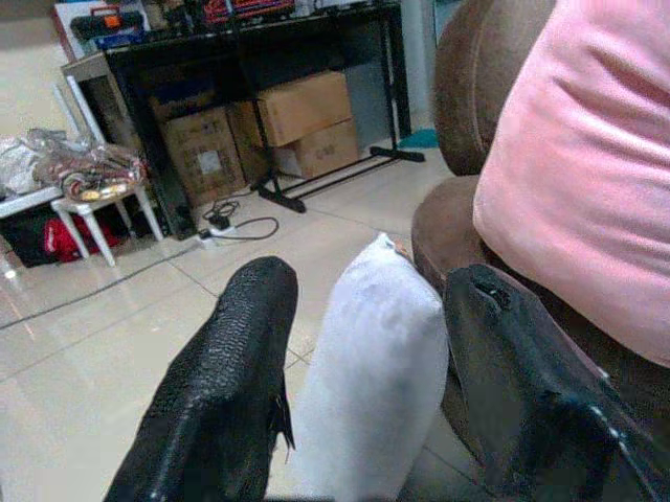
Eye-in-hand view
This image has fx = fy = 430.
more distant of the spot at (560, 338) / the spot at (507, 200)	the spot at (507, 200)
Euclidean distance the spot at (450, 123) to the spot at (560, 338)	63.3 cm
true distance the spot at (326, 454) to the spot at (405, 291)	24.3 cm
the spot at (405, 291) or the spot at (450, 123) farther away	the spot at (450, 123)
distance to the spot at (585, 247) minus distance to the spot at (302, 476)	-28.3 cm
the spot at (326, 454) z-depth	53.5 cm
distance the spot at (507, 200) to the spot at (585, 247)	8.1 cm
